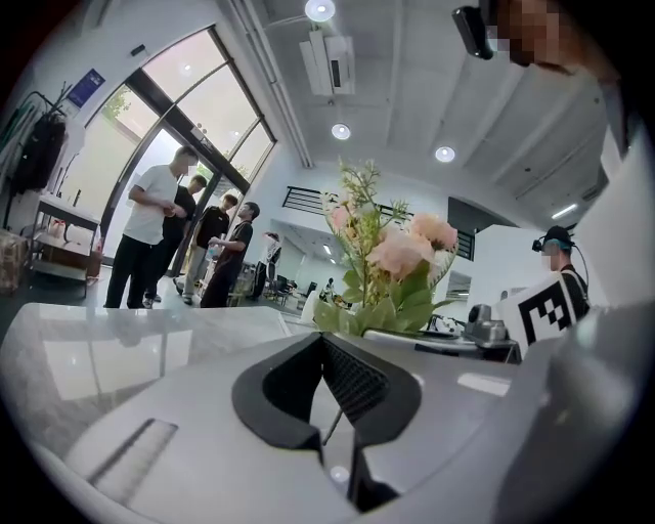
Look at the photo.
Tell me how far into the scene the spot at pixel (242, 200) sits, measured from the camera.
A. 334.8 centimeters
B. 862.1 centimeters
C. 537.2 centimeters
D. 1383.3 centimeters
A. 334.8 centimeters
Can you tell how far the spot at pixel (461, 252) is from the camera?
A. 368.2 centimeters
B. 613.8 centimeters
A. 368.2 centimeters
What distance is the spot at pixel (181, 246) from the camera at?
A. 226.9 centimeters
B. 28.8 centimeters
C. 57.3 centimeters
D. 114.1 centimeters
A. 226.9 centimeters
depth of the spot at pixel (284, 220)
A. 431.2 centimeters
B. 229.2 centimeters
A. 431.2 centimeters
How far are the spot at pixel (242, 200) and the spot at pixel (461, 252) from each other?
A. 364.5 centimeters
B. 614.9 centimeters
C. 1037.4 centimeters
B. 614.9 centimeters
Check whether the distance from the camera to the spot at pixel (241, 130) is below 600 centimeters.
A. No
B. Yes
B. Yes
